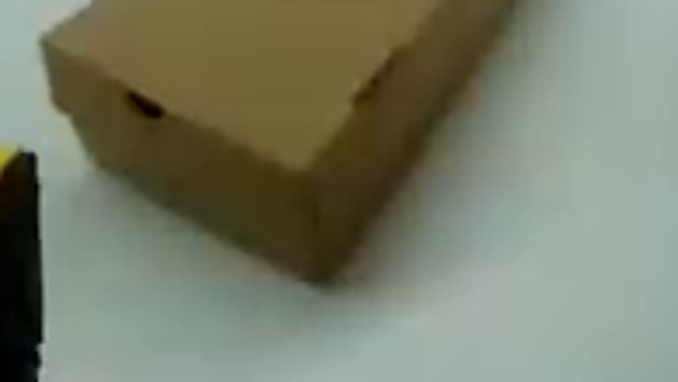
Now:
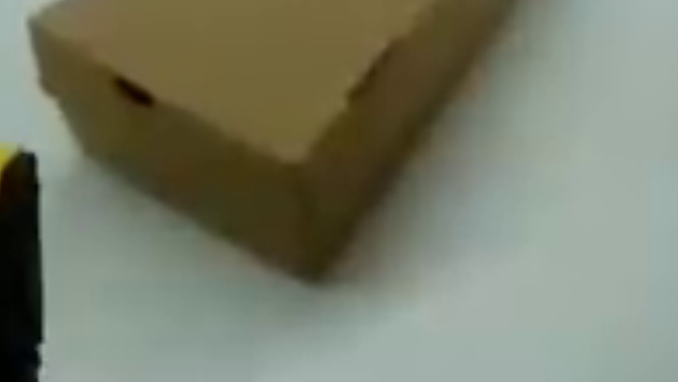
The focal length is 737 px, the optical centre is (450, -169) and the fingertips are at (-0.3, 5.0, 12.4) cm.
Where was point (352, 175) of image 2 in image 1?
[357, 181]
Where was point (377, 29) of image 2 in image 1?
[380, 37]
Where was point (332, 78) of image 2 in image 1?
[337, 85]
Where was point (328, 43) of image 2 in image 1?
[332, 51]
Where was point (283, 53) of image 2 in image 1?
[288, 63]
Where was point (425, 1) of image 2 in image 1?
[427, 10]
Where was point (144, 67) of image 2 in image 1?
[153, 81]
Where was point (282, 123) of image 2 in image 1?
[287, 131]
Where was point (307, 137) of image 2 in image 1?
[313, 144]
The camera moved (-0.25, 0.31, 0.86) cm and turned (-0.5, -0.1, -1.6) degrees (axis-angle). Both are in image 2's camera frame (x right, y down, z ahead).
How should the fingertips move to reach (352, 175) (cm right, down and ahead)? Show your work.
Same point in image 1: (357, 181)
Lens distortion: too large to triangulate
Depth ≈ 28.3 cm
Right of the camera ≈ -4.1 cm
Down from the camera ≈ 14.4 cm
From the fingertips = (right, down, depth) - fingertips = (-4.1, 14.4, 28.3) - (-0.3, 5.0, 12.4) = (-3.8, 9.4, 15.9) cm
Between the fingers? no
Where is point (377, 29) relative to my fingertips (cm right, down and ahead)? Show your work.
Same point in image 1: (380, 37)
Lens distortion: small
Corrected for the turn = (380, 37) rotated by (0.5, 0.1, 1.6) degrees = (376, 28)
Shift in x = 376 - 377 = -1 px, too small to triangulate
Depth ≈ 30.6 cm
Right of the camera ≈ -3.1 cm
Down from the camera ≈ 8.5 cm
From the fingertips = (right, down, depth) - fingertips = (-3.1, 8.5, 30.6) - (-0.3, 5.0, 12.4) = (-2.8, 3.5, 18.2) cm
Between the fingers? no
